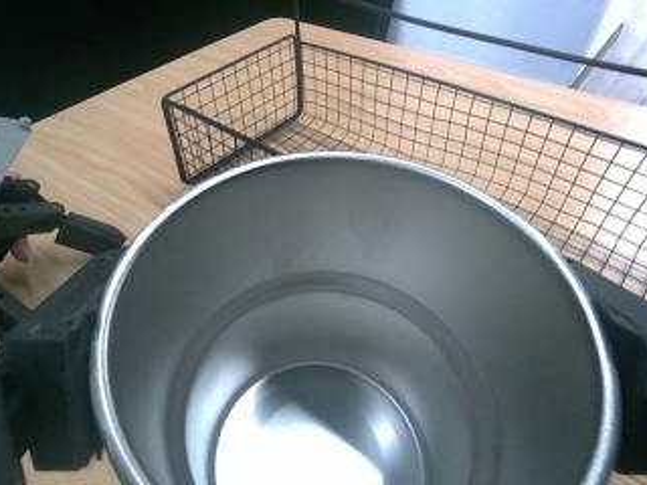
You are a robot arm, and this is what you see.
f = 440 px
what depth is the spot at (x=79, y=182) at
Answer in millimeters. ~362 millimeters
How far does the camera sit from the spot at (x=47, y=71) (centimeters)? ~101.4 centimeters
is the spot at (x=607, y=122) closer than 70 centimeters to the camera yes
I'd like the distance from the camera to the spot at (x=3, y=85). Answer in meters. ~0.950 meters
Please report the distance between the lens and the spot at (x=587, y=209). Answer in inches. ~13.4 inches
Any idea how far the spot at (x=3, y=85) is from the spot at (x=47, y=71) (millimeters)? ~107 millimeters
